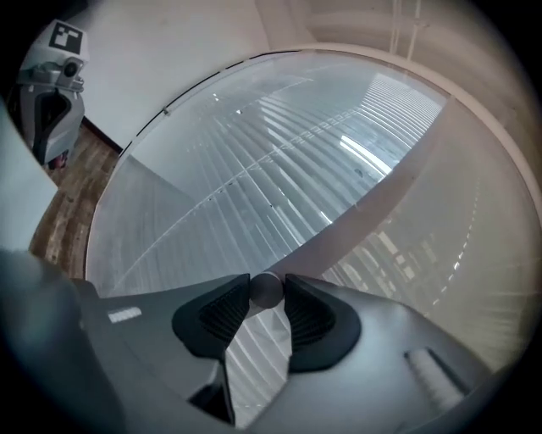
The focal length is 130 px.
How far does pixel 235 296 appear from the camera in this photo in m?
0.08

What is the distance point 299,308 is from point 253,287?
4.3cm

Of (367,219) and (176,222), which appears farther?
(176,222)

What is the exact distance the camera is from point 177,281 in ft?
0.55

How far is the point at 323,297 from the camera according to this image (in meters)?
0.06

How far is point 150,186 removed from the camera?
29.6 centimetres

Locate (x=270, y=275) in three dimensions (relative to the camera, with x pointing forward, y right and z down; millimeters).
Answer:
(105, 1, 54)

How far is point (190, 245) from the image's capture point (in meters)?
0.19

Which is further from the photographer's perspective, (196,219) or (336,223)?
(196,219)

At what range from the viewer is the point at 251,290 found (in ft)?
0.34

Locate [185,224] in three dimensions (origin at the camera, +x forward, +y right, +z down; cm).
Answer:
(20.6, -15.1, 2.1)

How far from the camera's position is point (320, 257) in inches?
4.72

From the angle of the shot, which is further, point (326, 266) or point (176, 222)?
point (176, 222)

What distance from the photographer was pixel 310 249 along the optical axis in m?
0.12

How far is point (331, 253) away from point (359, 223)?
0.04m

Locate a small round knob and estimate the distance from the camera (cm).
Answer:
(266, 289), 10.3 cm

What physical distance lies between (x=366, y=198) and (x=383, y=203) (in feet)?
0.07

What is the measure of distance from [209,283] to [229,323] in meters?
0.03
